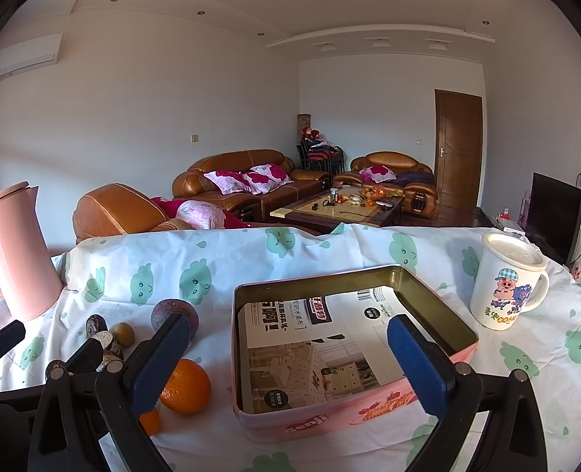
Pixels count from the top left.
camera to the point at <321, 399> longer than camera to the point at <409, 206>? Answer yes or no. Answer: No
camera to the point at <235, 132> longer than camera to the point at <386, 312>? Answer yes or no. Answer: Yes
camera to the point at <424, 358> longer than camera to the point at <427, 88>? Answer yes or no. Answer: No
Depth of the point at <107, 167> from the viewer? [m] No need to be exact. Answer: 1.7 m or so.
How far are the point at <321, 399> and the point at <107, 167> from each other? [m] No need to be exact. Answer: Best guess: 2.5 m.
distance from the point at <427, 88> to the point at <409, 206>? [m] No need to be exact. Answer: Approximately 2.3 m.
